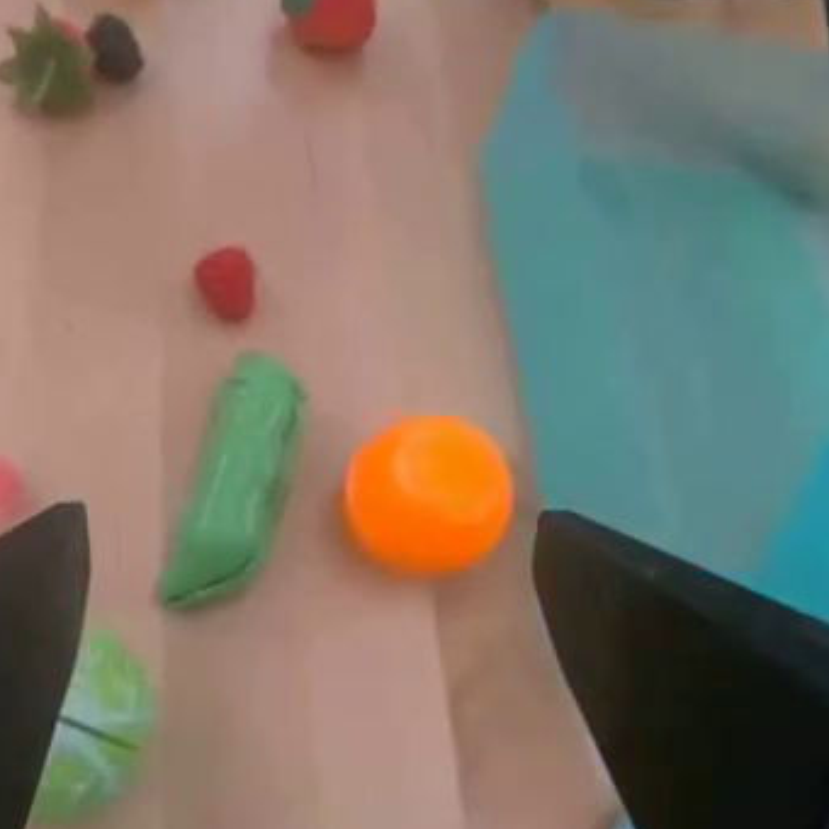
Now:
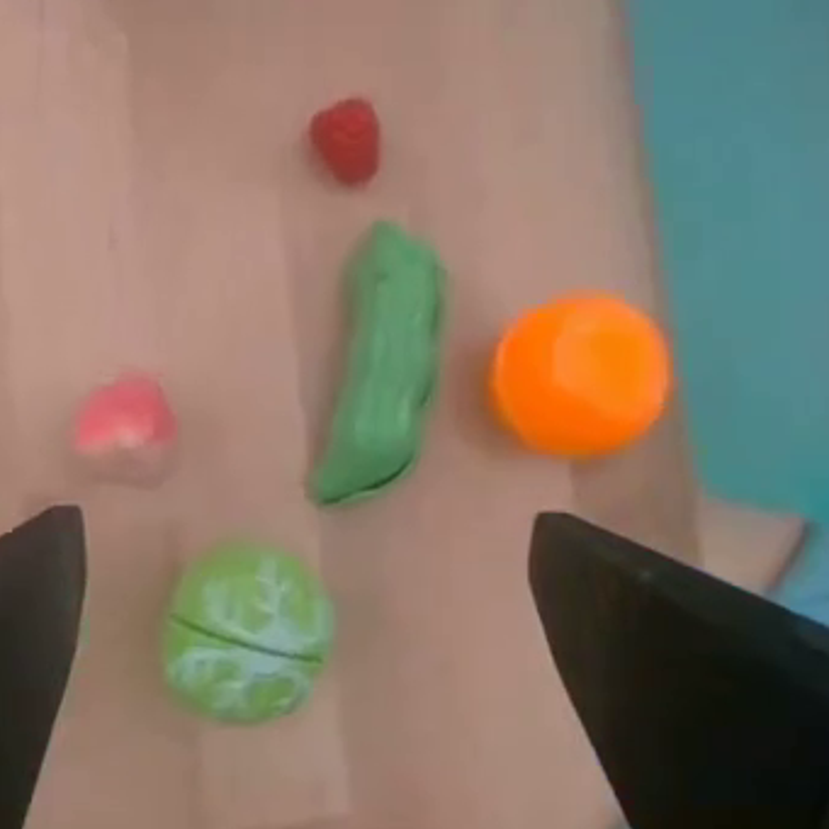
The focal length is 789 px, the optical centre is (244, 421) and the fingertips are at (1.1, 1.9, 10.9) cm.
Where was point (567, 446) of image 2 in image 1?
[417, 556]
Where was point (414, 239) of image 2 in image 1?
[279, 365]
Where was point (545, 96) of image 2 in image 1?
[413, 268]
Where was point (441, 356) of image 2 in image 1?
[294, 470]
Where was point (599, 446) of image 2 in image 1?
[450, 557]
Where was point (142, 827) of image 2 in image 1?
out of view
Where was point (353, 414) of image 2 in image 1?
[200, 513]
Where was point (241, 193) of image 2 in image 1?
[126, 319]
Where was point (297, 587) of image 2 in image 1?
[109, 659]
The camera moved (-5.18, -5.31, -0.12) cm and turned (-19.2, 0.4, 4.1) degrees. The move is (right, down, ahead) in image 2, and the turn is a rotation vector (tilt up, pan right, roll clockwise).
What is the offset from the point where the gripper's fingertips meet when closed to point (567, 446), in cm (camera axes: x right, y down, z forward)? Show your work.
In image 1: (417, 556)
Lens distortion: small
Without the rotation = (417, 556) rotated by (19.2, -0.4, -4.1) degrees = (411, 277)
Shift in y = 277 − 446 = -169 px
Pixels from centre = 277 − 421 = -144 px
Depth = (focal length × move down − pixels from centre × move ahead) / shift = (789 × (-5.31) − (-144) × (-0.12)) / (-169) = (-4189.59 − 17.28) / (-169) = -4206.87 / (-169) = 24.9 cm
Right of the camera = (x − centre x) × depth / focal length = (567 − 244) × 24.9 / 789 = 10.2 cm
Down from the camera = (y − centre y) × depth / focal length = (446 − 421) × 24.9 / 789 = 0.8 cm
Offset = (right, down, depth) − fingertips = (10.2, 0.8, 24.9) − (1.1, 1.9, 10.9) = (9.1, -1.1, 14.0) cm
Would closing now pinch that exact spot? no
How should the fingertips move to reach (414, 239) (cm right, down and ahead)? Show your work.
In image 1: (279, 365)
Lens distortion: small
Without the rotation = (279, 365) rotated by (19.2, -0.4, -4.1) degrees = (262, 80)
Shift in y = 80 − 239 = -159 px
Pixels from centre = 80 − 421 = -341 px
Depth = (focal length × move down − pixels from centre × move ahead) / shift = (789 × (-5.31) − (-341) × (-0.12)) / (-159) = (-4189.59 − 40.92) / (-159) = -4230.51 / (-159) = 26.6 cm
Right of the camera = (x − centre x) × depth / focal length = (414 − 244) × 26.6 / 789 = 5.7 cm
Down from the camera = (y − centre y) × depth / focal length = (239 − 421) × 26.6 / 789 = -6.1 cm
Offset = (right, down, depth) − fingertips = (5.7, -6.1, 26.6) − (1.1, 1.9, 10.9) = (4.6, -8.0, 15.7) cm
Would closing now pinch that exact spot? no
